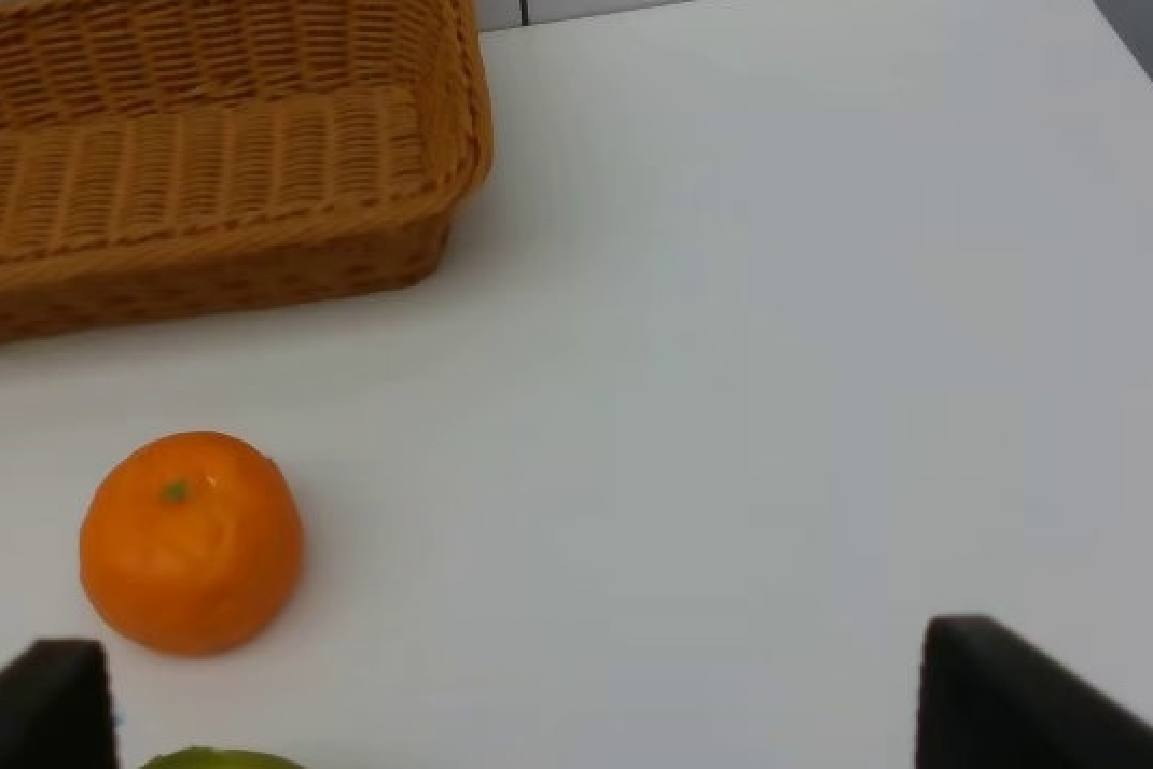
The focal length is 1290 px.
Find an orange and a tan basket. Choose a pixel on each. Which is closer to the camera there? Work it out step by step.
Orange: pixel (192, 537), depth ≈ 41.0 cm
Tan basket: pixel (264, 134), depth ≈ 64.3 cm
Depths: 41.0 < 64.3
Closer: orange
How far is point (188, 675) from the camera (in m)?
0.44
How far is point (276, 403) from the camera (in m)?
0.52
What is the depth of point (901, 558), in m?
0.43
